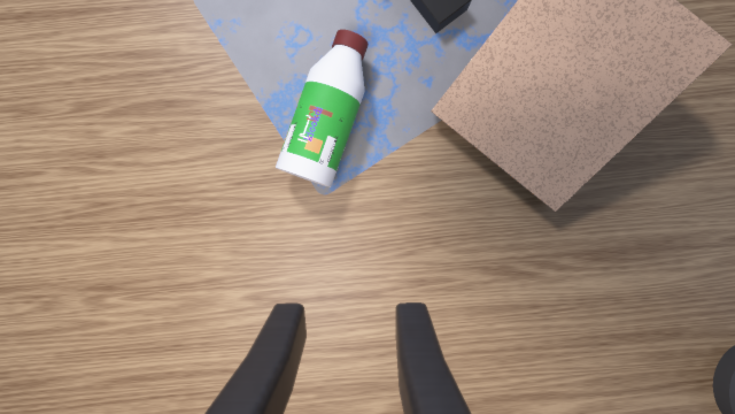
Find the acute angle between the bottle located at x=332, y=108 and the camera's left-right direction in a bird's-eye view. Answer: about 71°
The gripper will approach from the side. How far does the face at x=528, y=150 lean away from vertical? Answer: about 67°
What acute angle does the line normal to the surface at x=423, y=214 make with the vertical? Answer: about 0°
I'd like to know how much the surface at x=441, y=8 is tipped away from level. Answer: about 0°
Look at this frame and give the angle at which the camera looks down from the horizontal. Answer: about 89°
